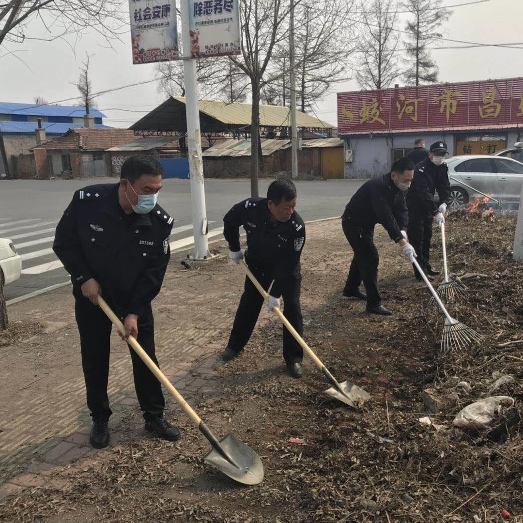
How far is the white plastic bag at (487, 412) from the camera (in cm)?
323.8
